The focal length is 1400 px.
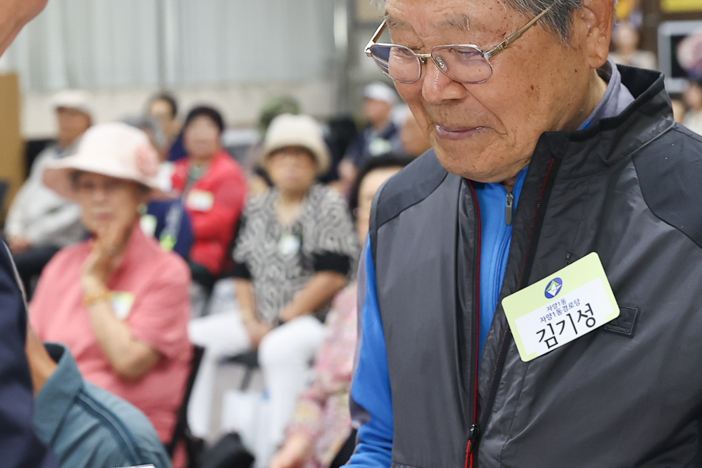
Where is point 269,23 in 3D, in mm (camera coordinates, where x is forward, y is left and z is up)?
(13303, 784, 2013)

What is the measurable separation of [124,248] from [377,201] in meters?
2.68

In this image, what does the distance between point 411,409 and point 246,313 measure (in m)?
4.27

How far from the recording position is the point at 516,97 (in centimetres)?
140

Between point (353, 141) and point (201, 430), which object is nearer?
point (201, 430)

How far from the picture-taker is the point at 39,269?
7051 mm

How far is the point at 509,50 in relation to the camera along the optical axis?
1.39 metres

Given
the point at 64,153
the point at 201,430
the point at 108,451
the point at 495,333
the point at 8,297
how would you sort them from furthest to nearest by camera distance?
the point at 64,153 > the point at 201,430 > the point at 108,451 > the point at 495,333 > the point at 8,297

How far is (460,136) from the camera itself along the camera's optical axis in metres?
1.43

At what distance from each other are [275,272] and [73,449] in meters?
3.31

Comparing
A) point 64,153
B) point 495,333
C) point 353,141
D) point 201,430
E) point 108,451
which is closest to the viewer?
point 495,333

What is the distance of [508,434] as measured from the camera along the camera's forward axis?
1.38 m

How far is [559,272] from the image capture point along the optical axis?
139cm

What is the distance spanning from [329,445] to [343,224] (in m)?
2.04

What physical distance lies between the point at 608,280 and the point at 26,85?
10.7 metres

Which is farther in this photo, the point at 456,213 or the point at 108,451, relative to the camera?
the point at 108,451

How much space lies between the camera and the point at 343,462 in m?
1.76

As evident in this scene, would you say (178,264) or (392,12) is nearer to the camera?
(392,12)

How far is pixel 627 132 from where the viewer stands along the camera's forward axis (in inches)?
56.0

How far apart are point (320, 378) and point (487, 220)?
2405 mm

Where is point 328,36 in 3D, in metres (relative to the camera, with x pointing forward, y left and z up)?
(13.85, 0.23, 1.96)

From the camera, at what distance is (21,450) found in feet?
2.47

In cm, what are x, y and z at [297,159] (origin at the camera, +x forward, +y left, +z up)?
(595, 23, 32)
